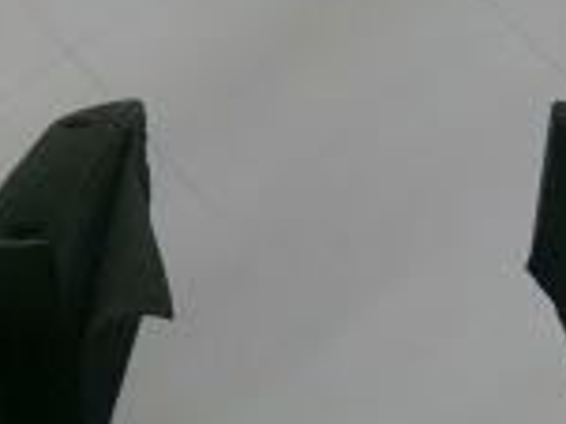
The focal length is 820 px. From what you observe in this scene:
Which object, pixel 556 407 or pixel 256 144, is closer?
pixel 556 407

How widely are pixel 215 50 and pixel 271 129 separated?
0.03 metres

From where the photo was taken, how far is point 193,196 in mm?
249

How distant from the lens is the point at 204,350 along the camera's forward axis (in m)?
0.23

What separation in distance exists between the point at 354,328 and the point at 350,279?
0.01m

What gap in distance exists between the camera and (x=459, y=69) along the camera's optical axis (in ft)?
0.88

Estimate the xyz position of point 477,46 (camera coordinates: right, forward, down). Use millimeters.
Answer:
(66, 272, -55)

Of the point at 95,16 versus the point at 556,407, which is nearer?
the point at 556,407

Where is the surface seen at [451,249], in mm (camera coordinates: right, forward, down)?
(52, 248, 11)

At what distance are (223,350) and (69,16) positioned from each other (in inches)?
4.72

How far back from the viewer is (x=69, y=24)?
0.27 m

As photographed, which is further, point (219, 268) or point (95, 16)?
point (95, 16)

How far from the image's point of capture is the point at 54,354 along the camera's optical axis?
80 millimetres

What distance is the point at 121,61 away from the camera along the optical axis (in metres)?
0.26

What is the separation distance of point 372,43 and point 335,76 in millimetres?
18

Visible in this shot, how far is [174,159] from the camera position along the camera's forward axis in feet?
0.83

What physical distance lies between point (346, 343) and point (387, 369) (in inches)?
0.55

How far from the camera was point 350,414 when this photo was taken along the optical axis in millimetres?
230

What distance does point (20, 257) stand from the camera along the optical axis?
0.08 metres

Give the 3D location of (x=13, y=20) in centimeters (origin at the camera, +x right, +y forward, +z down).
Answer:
(-8.7, 26.4, -6.2)

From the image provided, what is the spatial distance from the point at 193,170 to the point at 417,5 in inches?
3.80
